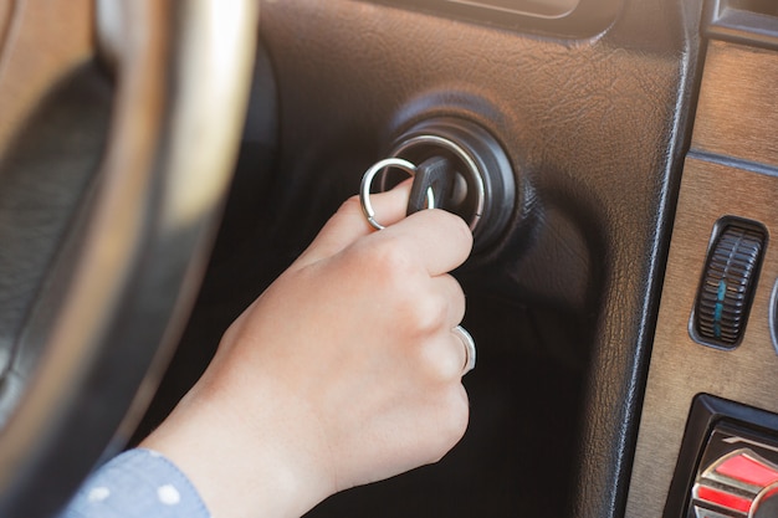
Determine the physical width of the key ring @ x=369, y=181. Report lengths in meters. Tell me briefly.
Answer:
The physical width of the key ring @ x=369, y=181 comes out to 0.024m.
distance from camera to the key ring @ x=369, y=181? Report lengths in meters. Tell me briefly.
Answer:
The key ring @ x=369, y=181 has a depth from the camera of 0.543m.
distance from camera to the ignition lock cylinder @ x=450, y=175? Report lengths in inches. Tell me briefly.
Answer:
The ignition lock cylinder @ x=450, y=175 is at a depth of 23.3in.
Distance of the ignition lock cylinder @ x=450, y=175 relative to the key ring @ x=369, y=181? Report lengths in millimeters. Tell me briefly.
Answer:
The straight-line distance between the key ring @ x=369, y=181 and the ignition lock cylinder @ x=450, y=175 is 58mm.
